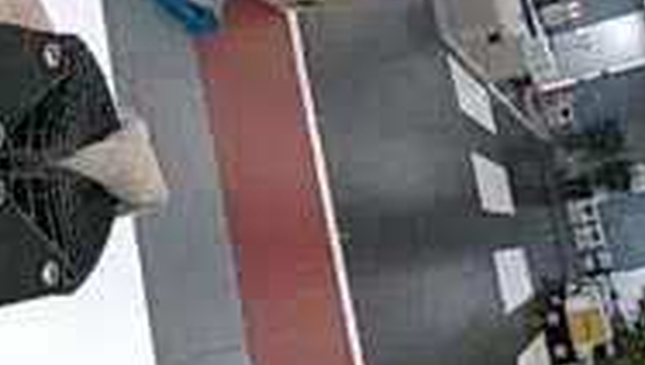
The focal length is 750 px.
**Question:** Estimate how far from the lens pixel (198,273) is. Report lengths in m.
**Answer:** 2.16 m.

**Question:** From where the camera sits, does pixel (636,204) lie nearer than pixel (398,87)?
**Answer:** No.

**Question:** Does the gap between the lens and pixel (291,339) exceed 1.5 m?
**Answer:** Yes.

